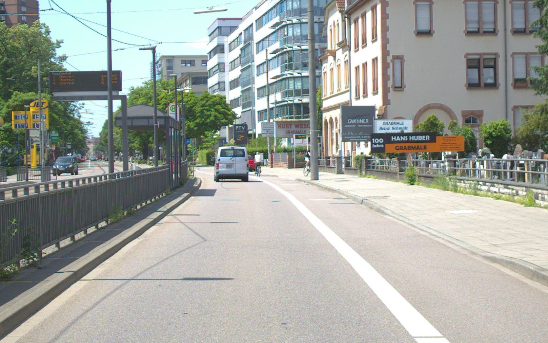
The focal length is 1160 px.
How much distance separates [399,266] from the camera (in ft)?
51.2

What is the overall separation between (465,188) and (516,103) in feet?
126

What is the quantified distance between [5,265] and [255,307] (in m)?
2.91

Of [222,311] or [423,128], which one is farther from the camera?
[423,128]

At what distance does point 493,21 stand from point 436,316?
63782mm

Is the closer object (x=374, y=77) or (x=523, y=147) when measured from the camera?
(x=523, y=147)

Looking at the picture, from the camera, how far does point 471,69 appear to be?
72134 millimetres

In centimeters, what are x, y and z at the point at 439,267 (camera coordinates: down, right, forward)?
(127, 221, 1552)

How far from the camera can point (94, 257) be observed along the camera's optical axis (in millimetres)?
15617

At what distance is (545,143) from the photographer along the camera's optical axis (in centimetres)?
6049

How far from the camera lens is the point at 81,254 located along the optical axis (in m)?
16.0

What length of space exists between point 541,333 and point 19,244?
6304 millimetres

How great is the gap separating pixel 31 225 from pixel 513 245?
26.5 feet

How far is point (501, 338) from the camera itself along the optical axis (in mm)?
9448

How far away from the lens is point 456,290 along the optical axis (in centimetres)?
1284

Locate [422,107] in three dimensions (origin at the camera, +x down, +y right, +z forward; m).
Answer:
(-3.93, 9.23, 71.95)

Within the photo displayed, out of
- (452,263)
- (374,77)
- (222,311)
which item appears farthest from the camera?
(374,77)

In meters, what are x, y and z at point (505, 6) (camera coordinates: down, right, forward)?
(-10.17, 14.46, 72.29)

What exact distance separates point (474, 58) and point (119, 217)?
173ft

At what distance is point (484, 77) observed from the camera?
72.6m

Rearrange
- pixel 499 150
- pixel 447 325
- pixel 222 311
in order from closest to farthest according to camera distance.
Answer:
pixel 447 325, pixel 222 311, pixel 499 150

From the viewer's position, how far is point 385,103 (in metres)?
74.4
